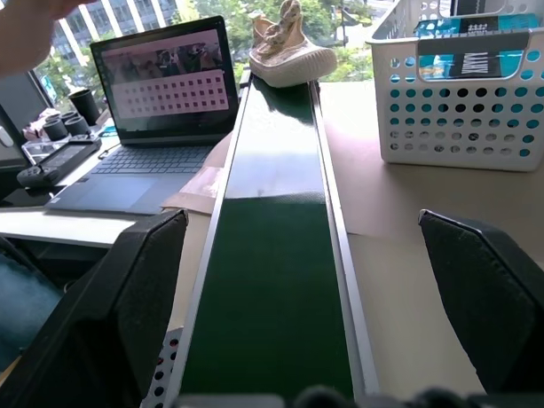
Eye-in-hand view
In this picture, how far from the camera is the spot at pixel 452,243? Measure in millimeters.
Somewhere near 86 millimeters.

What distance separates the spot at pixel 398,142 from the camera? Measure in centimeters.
Around 36.2 centimeters.

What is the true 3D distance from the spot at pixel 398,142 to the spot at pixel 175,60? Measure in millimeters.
Best guess: 442 millimeters.

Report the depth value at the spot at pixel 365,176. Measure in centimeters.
Looks like 37.0 centimeters.

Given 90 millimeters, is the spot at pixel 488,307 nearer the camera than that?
Yes

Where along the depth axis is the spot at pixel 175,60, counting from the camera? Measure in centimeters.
Its depth is about 62.0 centimeters.

